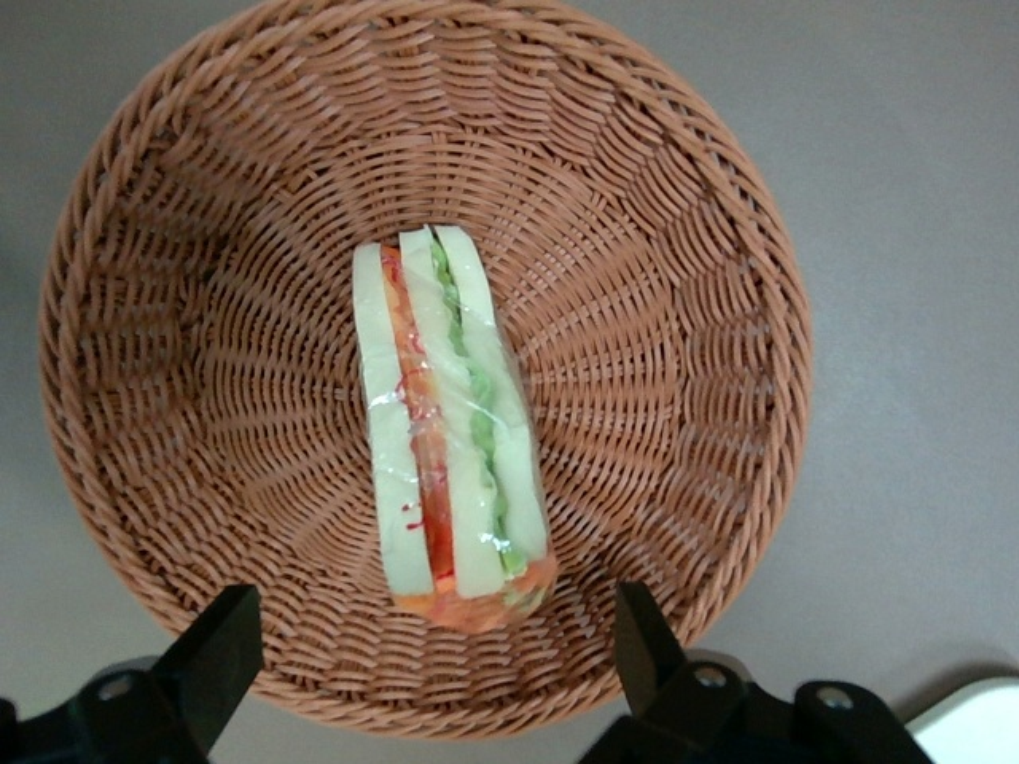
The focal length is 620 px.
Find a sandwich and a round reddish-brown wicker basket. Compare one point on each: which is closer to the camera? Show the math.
Sandwich: at (446, 438), depth ~ 18.1 cm
Round reddish-brown wicker basket: at (669, 287), depth ~ 26.0 cm
Depths: 18.1 < 26.0
Answer: sandwich
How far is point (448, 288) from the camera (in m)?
0.23
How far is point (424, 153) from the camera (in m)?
0.25
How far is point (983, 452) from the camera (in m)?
0.28
